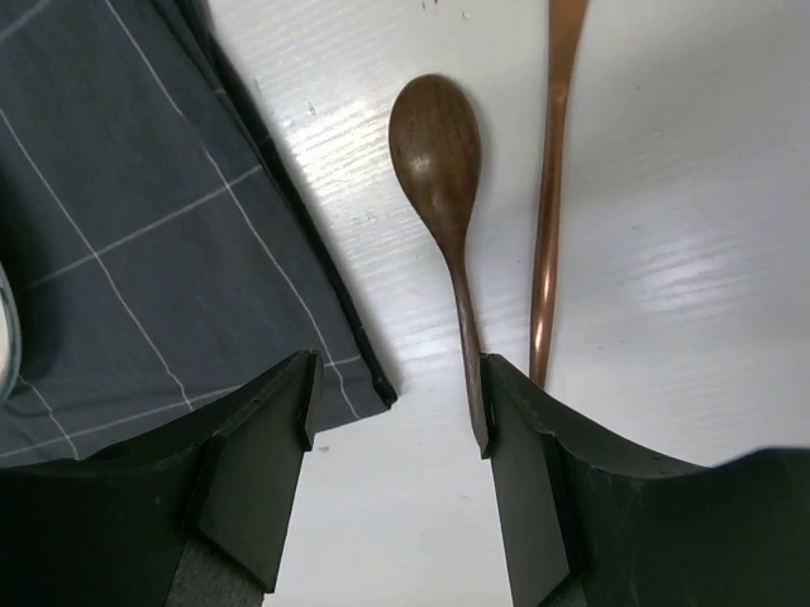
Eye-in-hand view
State the distance between the gripper fingertips and the dark wooden spoon at (437, 139). (Unit: centimetres) Answer: 8.0 cm
What is the current distance between the fingertips and the copper knife at (548, 190)? (Unit: centimetres) Answer: 8.4 cm
